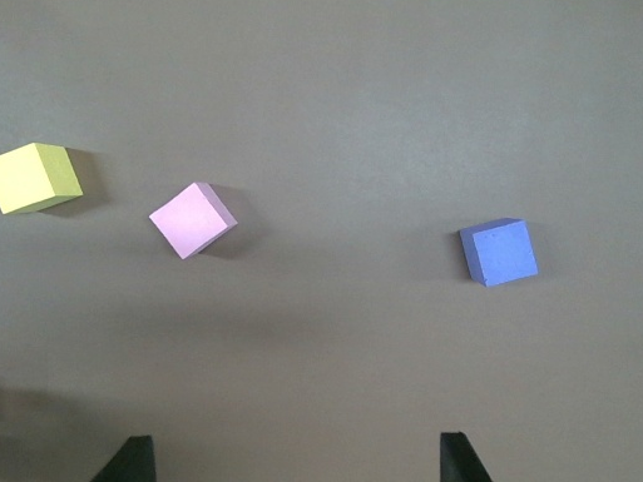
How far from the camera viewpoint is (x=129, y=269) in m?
0.594

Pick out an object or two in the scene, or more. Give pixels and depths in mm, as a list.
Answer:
- purple block (496,251): 517 mm
- yellow block (30,177): 524 mm

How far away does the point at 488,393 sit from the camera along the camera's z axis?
59.3 centimetres

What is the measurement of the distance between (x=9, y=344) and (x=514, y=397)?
0.639m

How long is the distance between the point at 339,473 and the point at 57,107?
567 mm

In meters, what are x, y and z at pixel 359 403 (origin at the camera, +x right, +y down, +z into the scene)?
(0.047, 0.205, 0.600)

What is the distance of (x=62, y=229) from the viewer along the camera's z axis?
0.592 meters

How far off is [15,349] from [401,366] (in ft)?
1.594

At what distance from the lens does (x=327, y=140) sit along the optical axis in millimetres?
570

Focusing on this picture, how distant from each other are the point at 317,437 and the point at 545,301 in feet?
1.085

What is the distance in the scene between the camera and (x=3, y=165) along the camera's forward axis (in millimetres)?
524

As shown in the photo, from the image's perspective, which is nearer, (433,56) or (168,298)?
(433,56)

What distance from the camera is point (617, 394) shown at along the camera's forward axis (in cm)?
58.7

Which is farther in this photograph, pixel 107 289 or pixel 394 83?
pixel 107 289

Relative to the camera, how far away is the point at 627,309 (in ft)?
1.890

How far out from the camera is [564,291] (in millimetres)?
577

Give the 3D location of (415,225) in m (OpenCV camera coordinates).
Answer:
(0.112, -0.017, 0.576)
